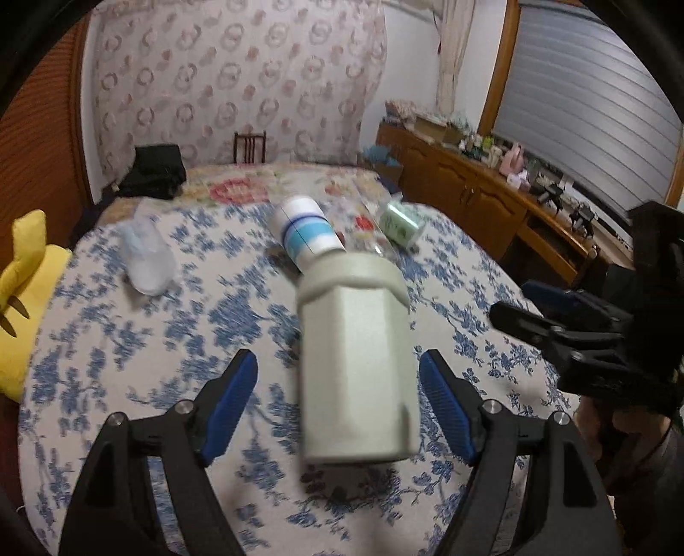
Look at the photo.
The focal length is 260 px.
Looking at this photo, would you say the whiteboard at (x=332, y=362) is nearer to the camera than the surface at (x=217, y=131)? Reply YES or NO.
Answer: This photo doesn't show any whiteboard.
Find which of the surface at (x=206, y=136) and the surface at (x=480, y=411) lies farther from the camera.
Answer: The surface at (x=206, y=136), by depth.
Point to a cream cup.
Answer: (x=357, y=368)
